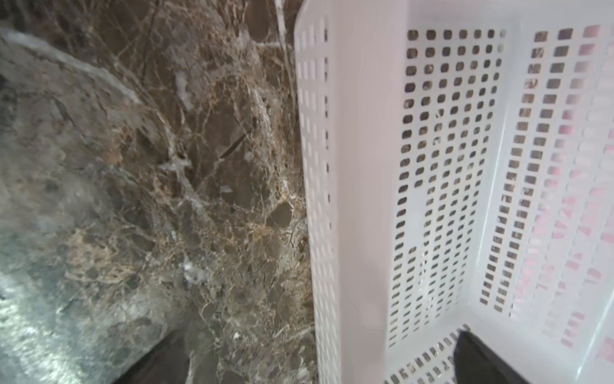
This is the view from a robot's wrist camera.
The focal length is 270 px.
Query: So how far away from us is point (165, 234) in this picture? In cm, please.
Result: approx. 14.2cm
Query: Estimate the distance that separates point (258, 173) and point (152, 233). In cm, please.
Result: approx. 5.9cm
Query: Measure how far point (253, 143) and point (25, 39) are from each other. In cm, please.
Result: approx. 8.9cm
Query: Could you check which is nearer to the camera, point (56, 98) or point (152, 233)?
Result: point (56, 98)
